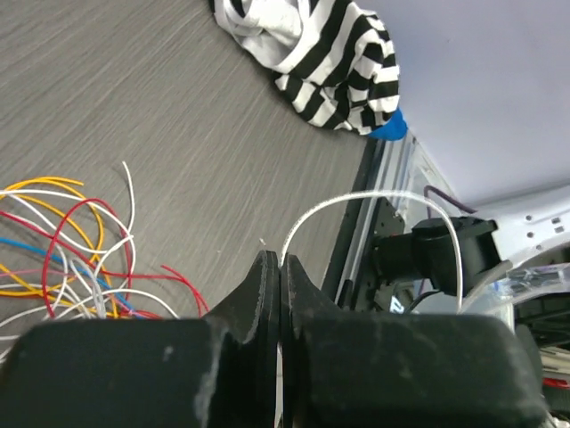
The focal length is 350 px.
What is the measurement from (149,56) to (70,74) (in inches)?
2.91

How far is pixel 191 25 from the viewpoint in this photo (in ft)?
1.167

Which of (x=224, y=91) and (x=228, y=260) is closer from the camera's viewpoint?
(x=228, y=260)

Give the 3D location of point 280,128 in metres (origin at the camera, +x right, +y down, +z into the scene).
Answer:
(-0.006, -0.103, 0.415)

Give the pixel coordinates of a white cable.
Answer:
[356,197]

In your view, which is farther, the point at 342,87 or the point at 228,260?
the point at 342,87

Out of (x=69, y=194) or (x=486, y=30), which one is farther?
(x=486, y=30)

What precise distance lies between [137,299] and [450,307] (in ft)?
1.784

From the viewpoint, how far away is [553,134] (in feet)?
1.894

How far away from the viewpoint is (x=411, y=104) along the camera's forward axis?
2.068 ft

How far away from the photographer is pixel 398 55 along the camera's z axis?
0.571 metres

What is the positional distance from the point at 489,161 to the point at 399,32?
305 mm

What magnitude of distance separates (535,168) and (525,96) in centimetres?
15.7

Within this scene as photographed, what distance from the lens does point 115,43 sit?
292 millimetres

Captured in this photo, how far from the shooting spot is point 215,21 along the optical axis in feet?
1.246

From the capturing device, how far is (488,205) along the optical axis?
73.3cm

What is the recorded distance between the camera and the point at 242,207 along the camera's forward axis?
1.142 ft

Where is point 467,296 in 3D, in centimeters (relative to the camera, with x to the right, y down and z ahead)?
(20.0, 8.9, 38.3)
